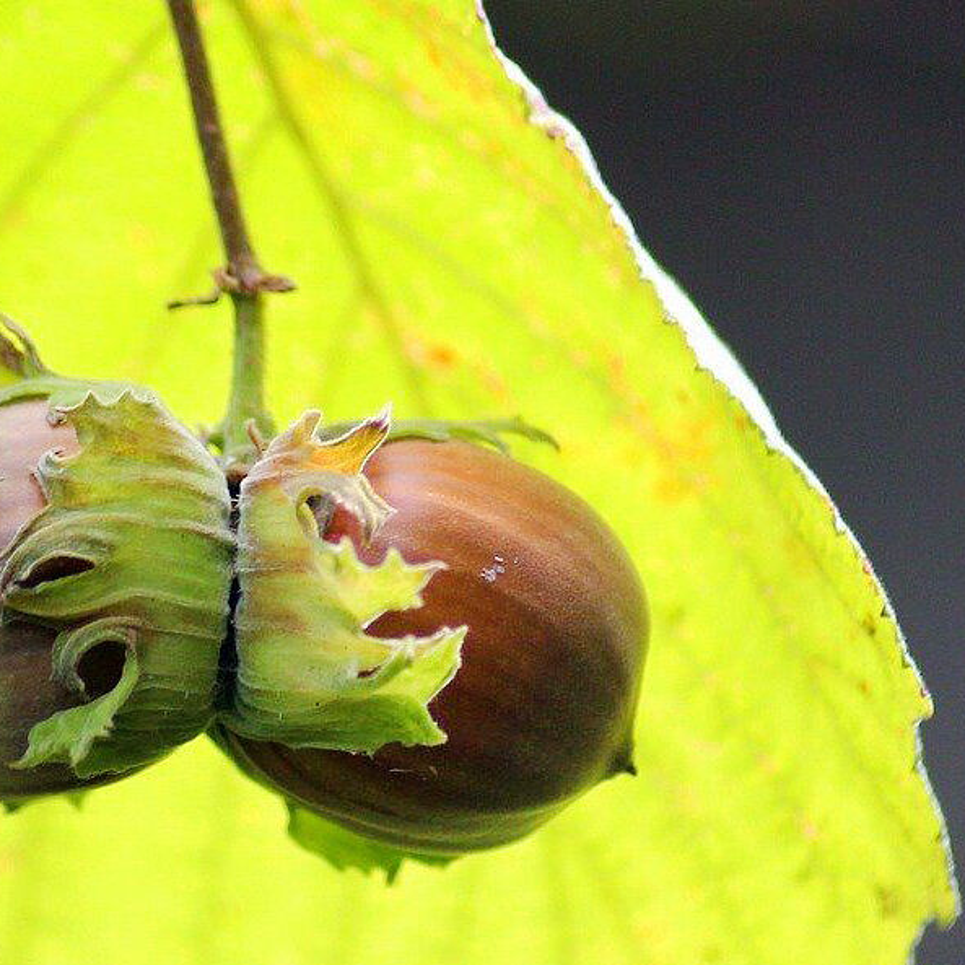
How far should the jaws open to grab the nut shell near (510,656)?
0.6 inches
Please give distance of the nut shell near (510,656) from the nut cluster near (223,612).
0.5 inches
